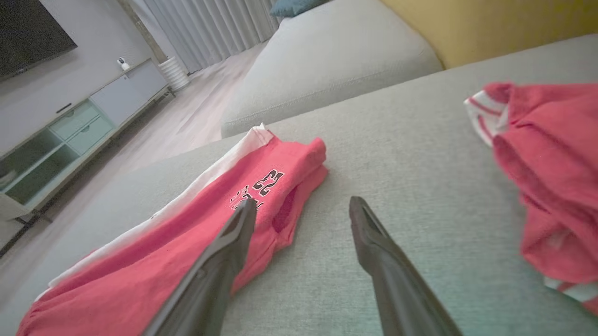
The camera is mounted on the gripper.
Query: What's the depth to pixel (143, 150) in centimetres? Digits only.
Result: 183.6
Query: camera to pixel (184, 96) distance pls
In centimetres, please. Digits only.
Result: 264.8
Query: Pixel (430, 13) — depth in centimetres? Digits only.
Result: 49.6
